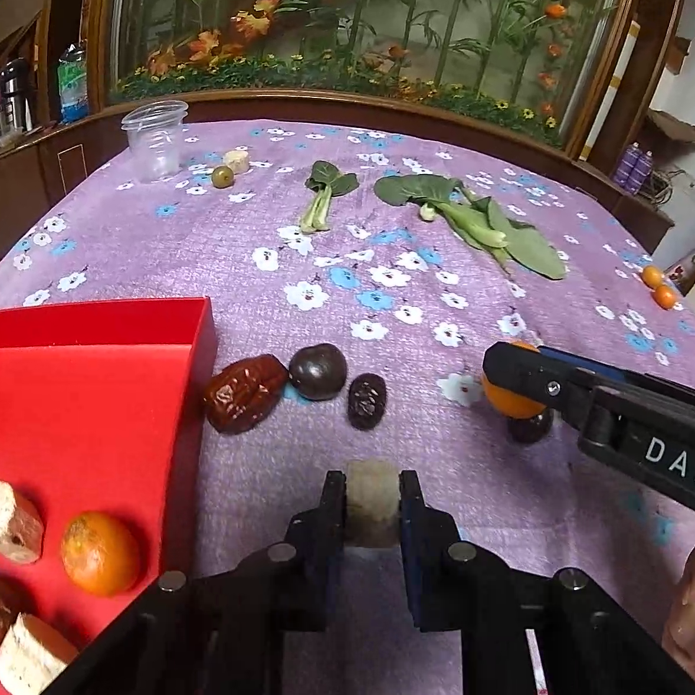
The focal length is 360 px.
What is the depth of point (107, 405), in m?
0.15
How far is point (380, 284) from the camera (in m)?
0.24
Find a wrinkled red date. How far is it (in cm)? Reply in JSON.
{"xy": [245, 393], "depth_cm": 14.9}
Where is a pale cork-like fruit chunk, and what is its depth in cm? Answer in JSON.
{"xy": [372, 502], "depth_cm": 10.7}
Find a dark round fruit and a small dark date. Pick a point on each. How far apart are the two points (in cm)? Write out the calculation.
Dark round fruit: pixel (318, 371), depth: about 16.4 cm
Small dark date: pixel (366, 400), depth: about 16.5 cm
Offset in the image plane: about 2.6 cm
Depth offset = 16.5 - 16.4 = 0.1 cm
Total distance = sqrt(offset in the image plane^2 + depth offset^2) = sqrt(2.6^2 + 0.1^2) = 2.6 cm
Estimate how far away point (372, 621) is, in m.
0.12
